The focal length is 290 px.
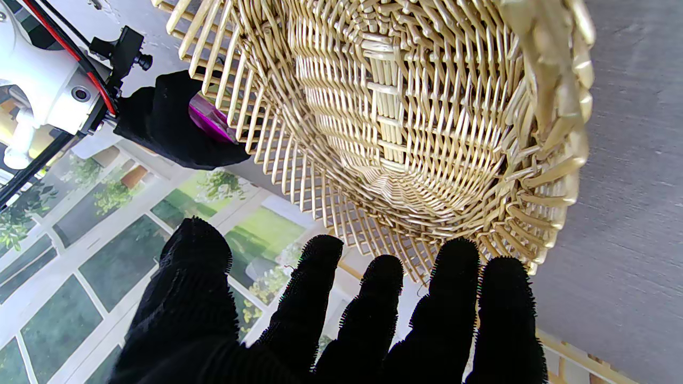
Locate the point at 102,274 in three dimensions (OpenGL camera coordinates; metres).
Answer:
(-0.534, -0.162, -0.666)

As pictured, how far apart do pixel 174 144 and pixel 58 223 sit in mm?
763

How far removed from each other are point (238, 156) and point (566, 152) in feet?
1.077

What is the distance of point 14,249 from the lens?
2.516ft

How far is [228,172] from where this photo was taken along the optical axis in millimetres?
777

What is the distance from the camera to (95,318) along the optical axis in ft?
1.987

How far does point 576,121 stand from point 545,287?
30.1cm

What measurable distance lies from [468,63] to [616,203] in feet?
0.410

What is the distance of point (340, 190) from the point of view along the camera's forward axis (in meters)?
0.315

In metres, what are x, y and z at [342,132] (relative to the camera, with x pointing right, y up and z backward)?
(0.008, 0.063, -0.254)

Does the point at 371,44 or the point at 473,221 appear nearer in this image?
the point at 371,44

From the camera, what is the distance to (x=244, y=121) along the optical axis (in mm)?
235

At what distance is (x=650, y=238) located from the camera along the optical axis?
17.5 centimetres

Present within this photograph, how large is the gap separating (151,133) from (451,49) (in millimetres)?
293

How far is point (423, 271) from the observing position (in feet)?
0.904

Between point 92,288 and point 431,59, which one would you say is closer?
point 431,59

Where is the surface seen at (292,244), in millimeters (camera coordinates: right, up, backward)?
(-85, -84, -604)

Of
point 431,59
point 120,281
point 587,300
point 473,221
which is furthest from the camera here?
point 120,281

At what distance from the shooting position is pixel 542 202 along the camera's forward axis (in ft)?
0.357

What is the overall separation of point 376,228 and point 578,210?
169 mm

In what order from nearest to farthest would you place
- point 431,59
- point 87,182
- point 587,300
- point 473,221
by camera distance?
point 431,59, point 473,221, point 587,300, point 87,182

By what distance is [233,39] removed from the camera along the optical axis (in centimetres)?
18.5
